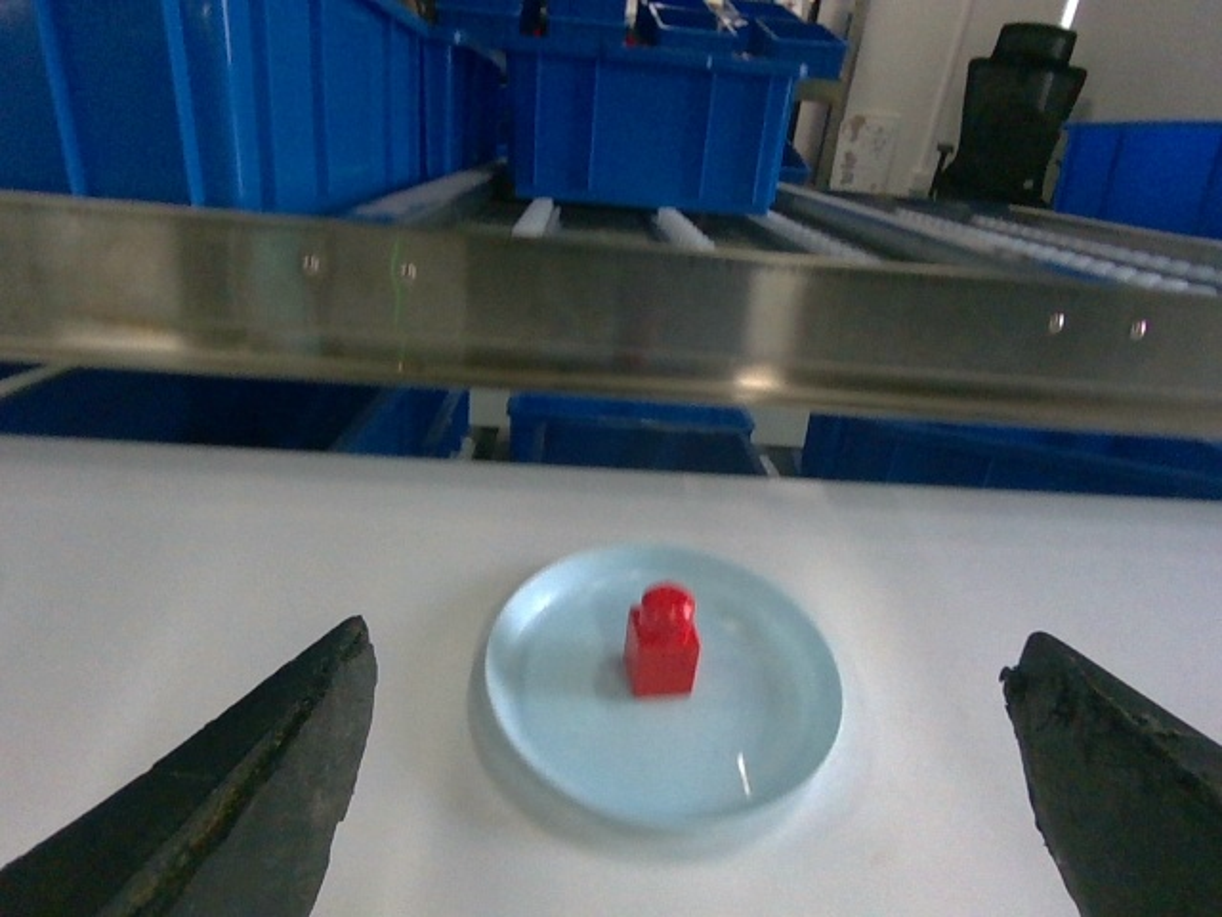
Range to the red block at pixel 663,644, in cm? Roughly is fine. I'd say 38 cm.
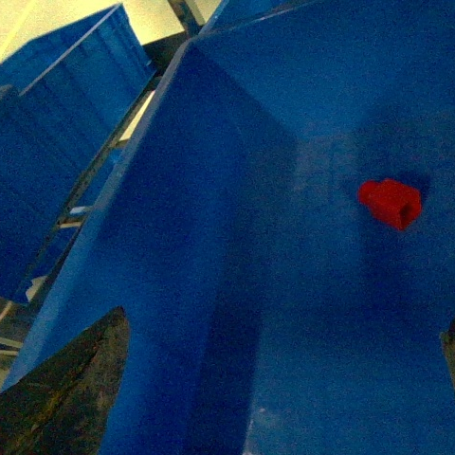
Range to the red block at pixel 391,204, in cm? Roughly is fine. I'd say 36 cm.
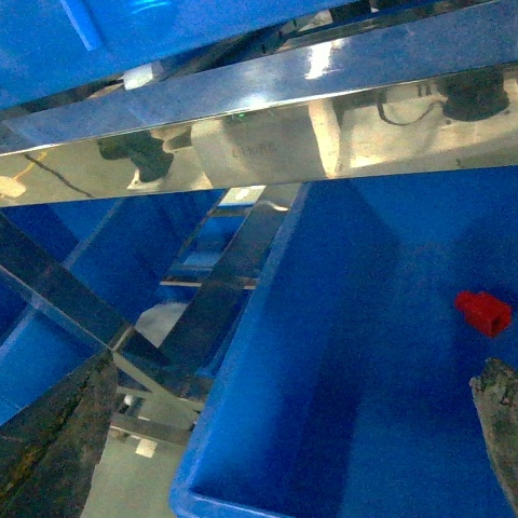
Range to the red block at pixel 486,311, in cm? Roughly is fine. I'd say 49 cm.
